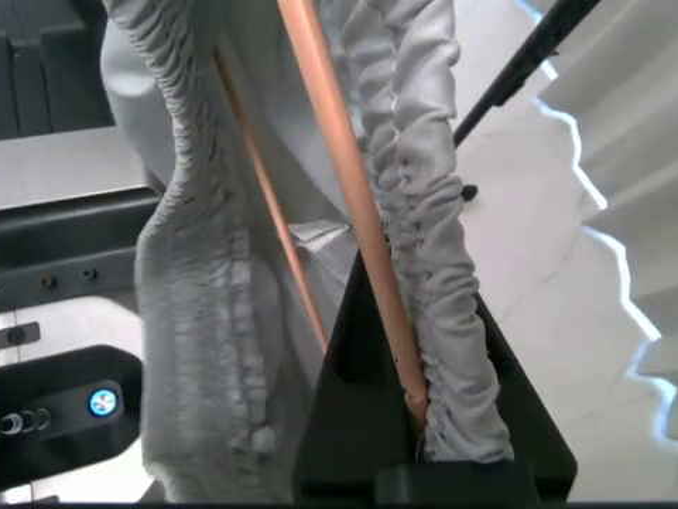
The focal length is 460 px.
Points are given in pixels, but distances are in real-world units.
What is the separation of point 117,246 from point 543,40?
588 millimetres

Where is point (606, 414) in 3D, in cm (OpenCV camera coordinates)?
(67.3, 40.3, 110.4)

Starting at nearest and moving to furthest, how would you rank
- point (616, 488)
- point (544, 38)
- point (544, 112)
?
point (544, 38) < point (616, 488) < point (544, 112)

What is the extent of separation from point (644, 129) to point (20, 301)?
130.2 cm

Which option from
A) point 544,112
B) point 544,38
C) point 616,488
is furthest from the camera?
point 544,112

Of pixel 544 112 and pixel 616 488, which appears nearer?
pixel 616 488

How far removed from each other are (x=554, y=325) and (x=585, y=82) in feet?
2.230

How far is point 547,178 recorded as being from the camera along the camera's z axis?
50.07 inches

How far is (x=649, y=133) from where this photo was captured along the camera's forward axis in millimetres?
1088

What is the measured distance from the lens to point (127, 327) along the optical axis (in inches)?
11.99

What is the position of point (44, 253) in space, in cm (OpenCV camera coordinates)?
(-20.2, -0.1, 32.2)

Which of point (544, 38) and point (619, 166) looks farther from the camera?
point (619, 166)

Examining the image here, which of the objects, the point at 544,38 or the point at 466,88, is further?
the point at 466,88

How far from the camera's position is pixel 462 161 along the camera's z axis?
4.061ft

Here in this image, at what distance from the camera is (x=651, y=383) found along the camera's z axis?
1137 mm

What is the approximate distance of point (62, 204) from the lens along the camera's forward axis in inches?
12.25

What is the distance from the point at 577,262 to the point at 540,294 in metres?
0.158

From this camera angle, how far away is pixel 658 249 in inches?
43.86

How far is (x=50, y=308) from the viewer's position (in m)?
0.312

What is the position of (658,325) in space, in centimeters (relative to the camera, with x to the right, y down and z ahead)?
(83.9, 18.7, 114.3)

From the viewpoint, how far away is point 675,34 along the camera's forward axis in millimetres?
997

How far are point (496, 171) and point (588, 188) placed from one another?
29.4 cm

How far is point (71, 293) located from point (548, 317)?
110.6cm
